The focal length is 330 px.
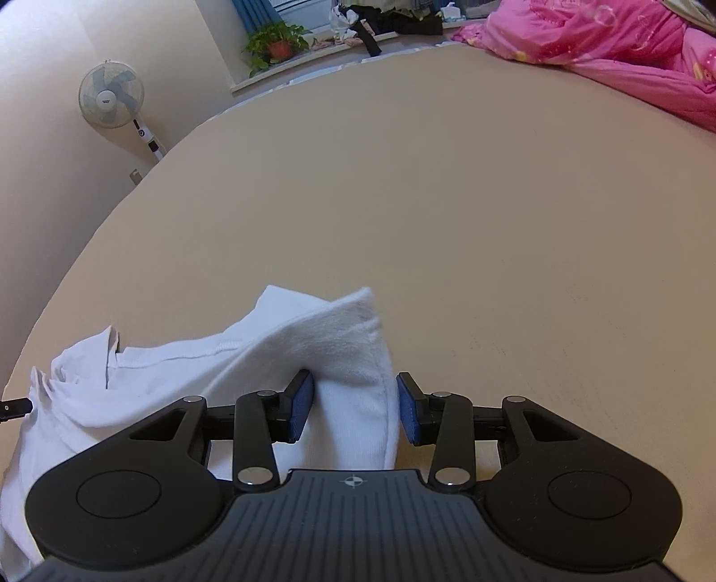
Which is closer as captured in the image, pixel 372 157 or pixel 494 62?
pixel 372 157

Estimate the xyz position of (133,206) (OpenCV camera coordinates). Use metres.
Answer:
(-0.596, -0.254, 0.722)

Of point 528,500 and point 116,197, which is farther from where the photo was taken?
point 116,197

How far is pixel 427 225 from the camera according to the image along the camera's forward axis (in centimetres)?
29.9

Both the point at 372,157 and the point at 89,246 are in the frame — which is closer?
the point at 372,157

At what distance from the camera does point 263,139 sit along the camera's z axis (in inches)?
25.97

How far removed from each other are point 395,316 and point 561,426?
173 millimetres

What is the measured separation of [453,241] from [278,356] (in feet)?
0.613

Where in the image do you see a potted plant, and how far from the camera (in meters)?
(274,42), 1.627 meters

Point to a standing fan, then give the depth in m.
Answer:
(114, 99), 1.233 m

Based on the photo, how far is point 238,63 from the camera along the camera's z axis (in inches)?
63.56

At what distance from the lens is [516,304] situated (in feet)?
0.712

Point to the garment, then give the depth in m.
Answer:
(340, 353), 0.153 m

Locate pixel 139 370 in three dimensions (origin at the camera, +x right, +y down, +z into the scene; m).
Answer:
(-0.208, 0.066, 0.267)

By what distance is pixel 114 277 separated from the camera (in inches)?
18.37

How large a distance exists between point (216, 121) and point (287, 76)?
766 mm

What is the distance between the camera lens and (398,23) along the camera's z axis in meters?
1.324

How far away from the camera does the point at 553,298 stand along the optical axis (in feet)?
0.688

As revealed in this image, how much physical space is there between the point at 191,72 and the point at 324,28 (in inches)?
34.85

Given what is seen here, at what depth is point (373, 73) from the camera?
2.762 ft
